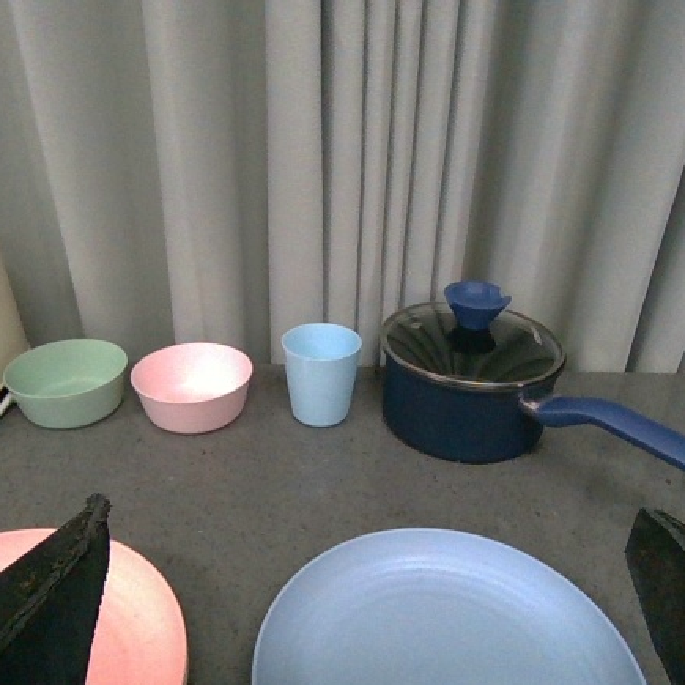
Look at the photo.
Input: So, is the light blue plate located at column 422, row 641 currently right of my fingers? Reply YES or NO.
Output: YES
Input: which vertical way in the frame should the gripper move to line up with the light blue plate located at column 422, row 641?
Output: Down
